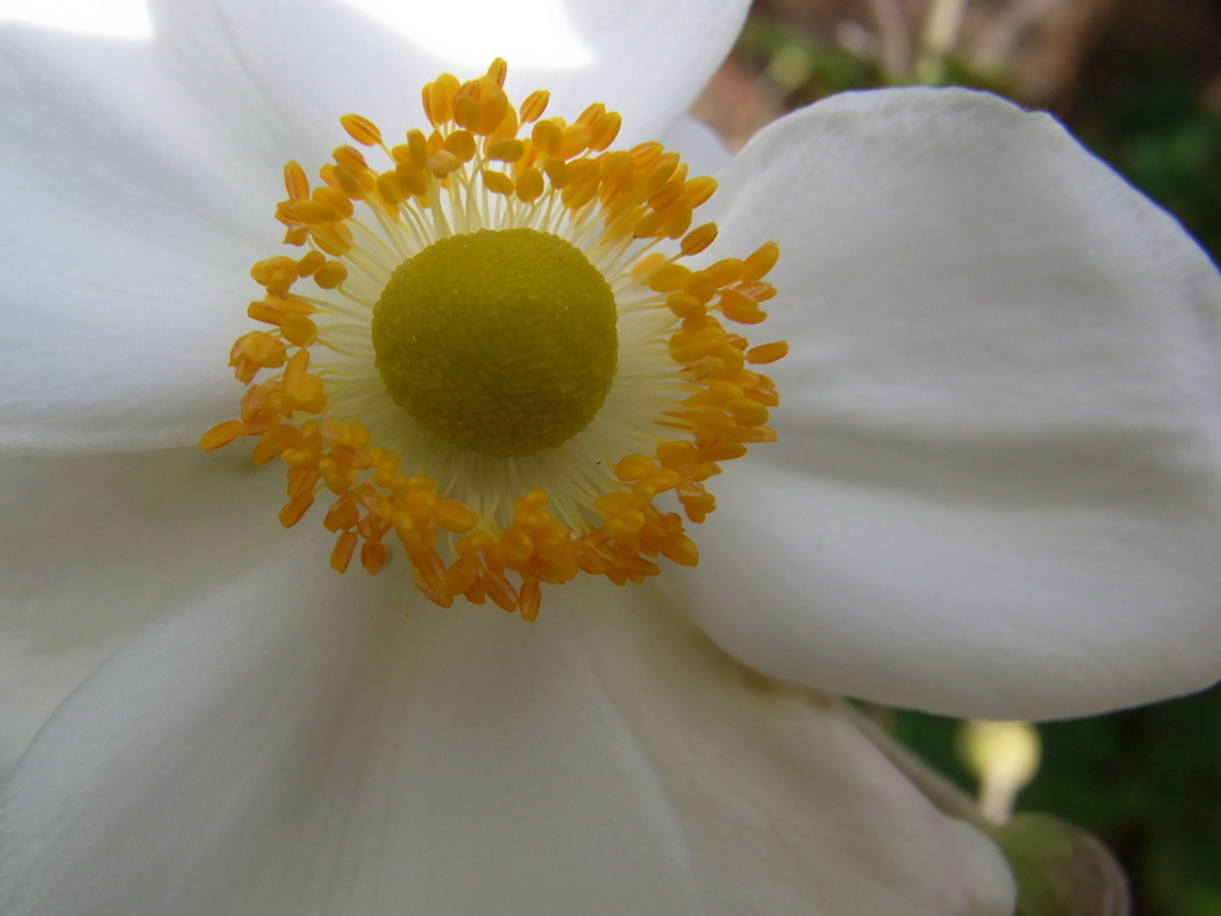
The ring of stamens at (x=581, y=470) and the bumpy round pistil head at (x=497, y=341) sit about 0.9 centimeters from each other.
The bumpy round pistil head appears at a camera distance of 6.9 centimeters.
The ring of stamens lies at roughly 7.4 centimeters from the camera.
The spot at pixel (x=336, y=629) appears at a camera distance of 7.1 centimeters.
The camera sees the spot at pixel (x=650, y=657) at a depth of 7.6 centimeters.
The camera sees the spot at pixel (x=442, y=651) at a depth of 7.2 centimeters.
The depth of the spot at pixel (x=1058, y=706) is 7.1 centimeters.
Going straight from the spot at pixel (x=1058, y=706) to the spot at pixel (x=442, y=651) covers 2.7 centimeters.
